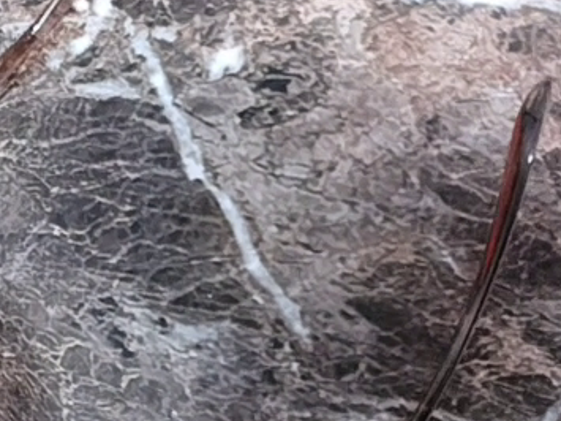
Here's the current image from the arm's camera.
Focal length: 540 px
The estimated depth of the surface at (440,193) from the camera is four inches.
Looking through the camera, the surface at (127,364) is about five inches away.
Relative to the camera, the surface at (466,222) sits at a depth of four inches.
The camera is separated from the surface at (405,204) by four inches.
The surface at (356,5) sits four inches from the camera.
